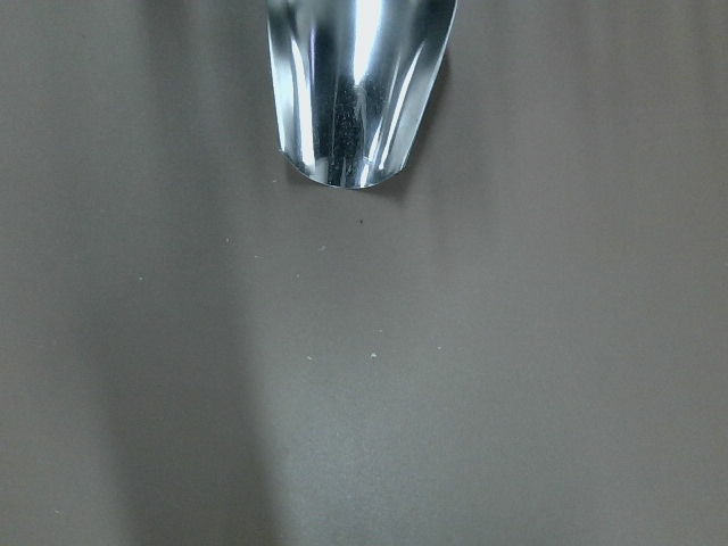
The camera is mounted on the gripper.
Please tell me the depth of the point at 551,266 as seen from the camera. approximately 31.6 cm
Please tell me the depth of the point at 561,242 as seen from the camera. approximately 31.6 cm
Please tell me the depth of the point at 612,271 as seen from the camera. approximately 31.9 cm
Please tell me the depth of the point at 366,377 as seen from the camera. approximately 31.4 cm
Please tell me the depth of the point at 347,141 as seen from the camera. approximately 28.7 cm
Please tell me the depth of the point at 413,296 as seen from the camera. approximately 31.3 cm
